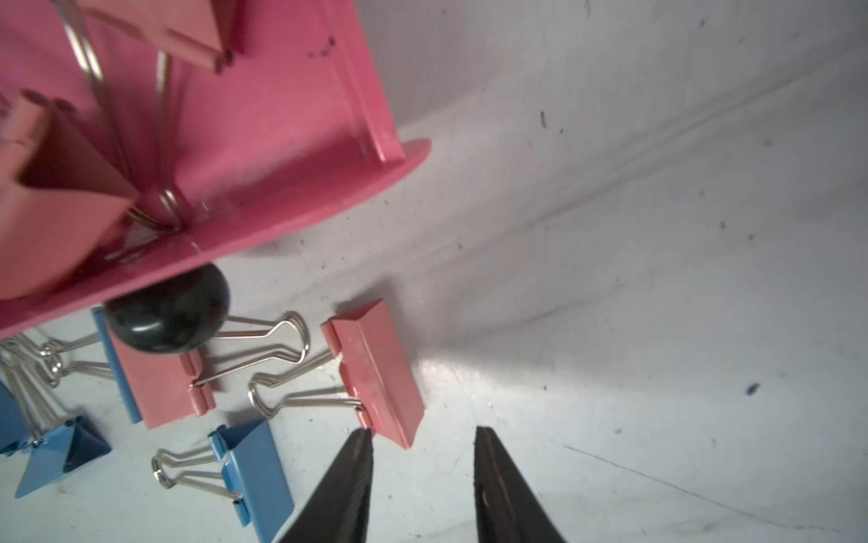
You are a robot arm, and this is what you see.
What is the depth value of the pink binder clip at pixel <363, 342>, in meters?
0.113 meters
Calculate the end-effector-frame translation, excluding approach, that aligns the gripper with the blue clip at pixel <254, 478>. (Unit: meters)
Left: 0.079 meters; down: 0.055 meters
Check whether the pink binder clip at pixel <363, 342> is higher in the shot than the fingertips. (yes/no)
Yes
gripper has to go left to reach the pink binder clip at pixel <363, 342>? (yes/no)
Yes
